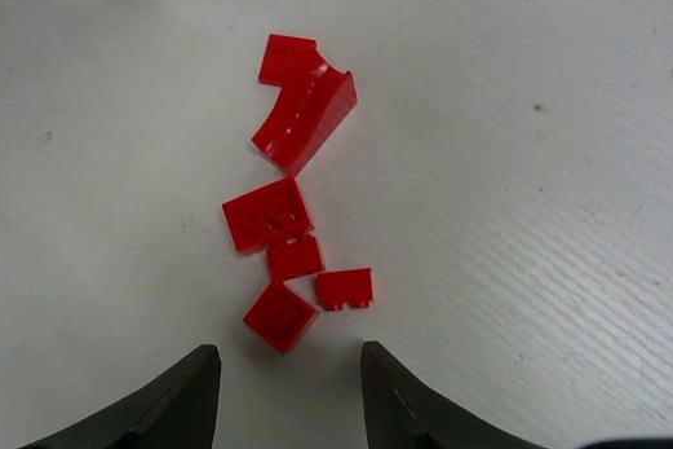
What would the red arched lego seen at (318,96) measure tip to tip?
~3.2 cm
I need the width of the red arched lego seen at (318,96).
~1.9 cm
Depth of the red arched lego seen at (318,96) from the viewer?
~15.0 cm
